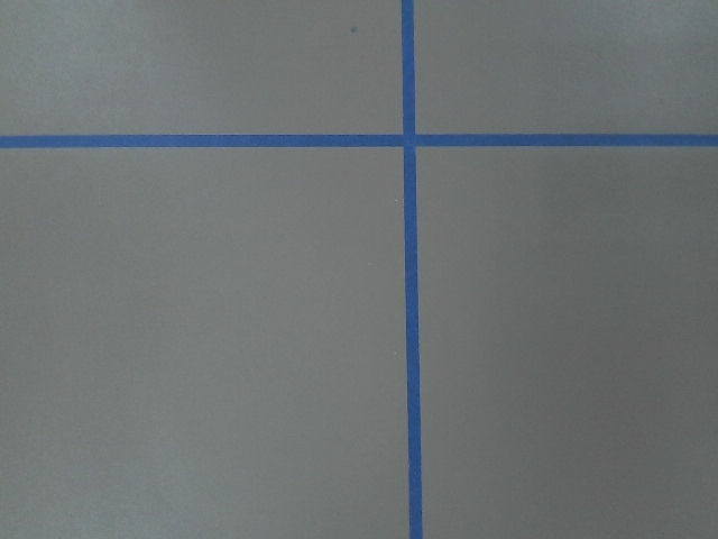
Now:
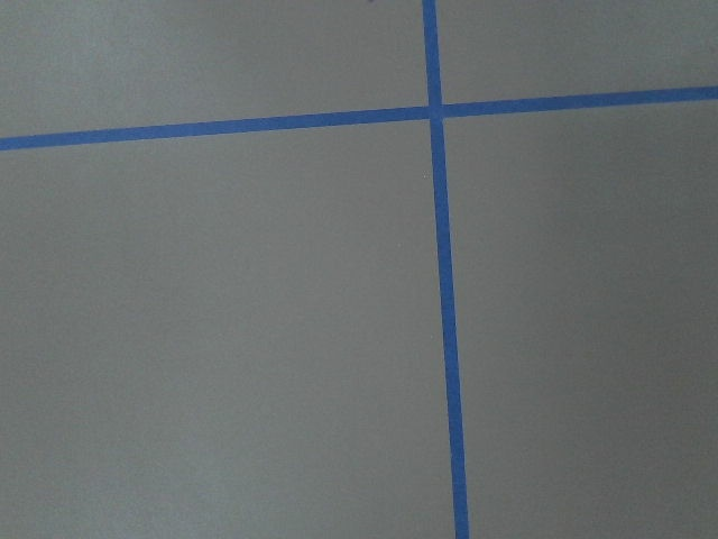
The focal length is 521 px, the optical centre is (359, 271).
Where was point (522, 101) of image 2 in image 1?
[489, 136]
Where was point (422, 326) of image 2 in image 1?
[386, 342]
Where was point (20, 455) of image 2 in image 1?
out of view
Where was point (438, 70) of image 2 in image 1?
[413, 101]
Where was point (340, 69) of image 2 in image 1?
[321, 93]
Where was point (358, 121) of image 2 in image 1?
[335, 144]
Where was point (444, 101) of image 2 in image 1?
[418, 131]
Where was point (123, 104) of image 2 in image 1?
[107, 112]
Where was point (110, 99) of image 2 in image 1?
[94, 106]
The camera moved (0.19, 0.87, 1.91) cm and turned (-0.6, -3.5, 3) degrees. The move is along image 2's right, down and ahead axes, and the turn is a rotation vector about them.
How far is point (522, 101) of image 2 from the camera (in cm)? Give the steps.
In image 1: (489, 136)
Lens distortion: small
With the camera's turn undone = (489, 136) rotated by (0.6, 3.5, -3) degrees = (516, 120)
Shift in y = 120 - 101 = 19 px
Pixels from centre = 120 - 271 = -151 px
Depth = (focal length * move down - pixels from centre * move ahead) / shift = (521 * 0.87 - (-151) * 1.91) / 19 = (453.27 - (-288.41)) / 19 = 741.68 / 19 = 39.0 cm
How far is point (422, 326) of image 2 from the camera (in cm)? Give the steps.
In image 1: (386, 342)
Lens distortion: small
With the camera's turn undone = (386, 342) rotated by (0.6, 3.5, -3) degrees = (422, 334)
Shift in y = 334 - 326 = 8 px, too small to triangulate
Depth: about 38.4 cm
